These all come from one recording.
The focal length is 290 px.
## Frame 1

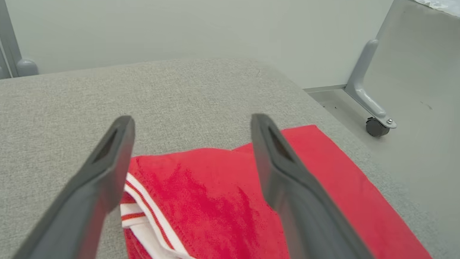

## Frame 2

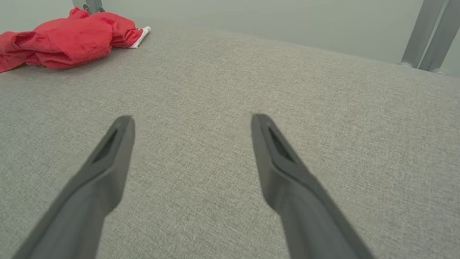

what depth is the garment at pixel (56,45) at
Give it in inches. 13.8
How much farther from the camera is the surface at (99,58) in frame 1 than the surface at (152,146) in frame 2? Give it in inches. 14.6
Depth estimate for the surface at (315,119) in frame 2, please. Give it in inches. 12.4
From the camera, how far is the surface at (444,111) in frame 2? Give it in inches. 13.1
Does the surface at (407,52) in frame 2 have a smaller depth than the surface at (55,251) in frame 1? No
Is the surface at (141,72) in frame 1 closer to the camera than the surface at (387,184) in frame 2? No
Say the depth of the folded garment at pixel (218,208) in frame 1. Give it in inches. 8.8
